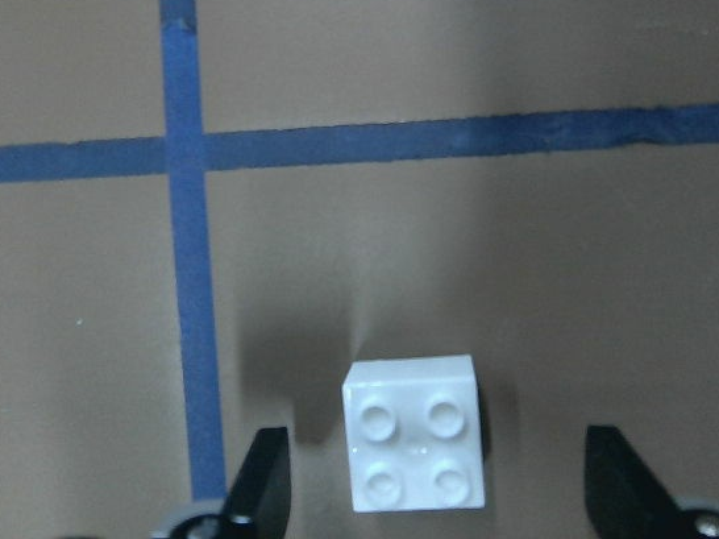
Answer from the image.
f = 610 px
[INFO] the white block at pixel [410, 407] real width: 1.3 in.
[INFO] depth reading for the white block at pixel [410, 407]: 5.9 in.
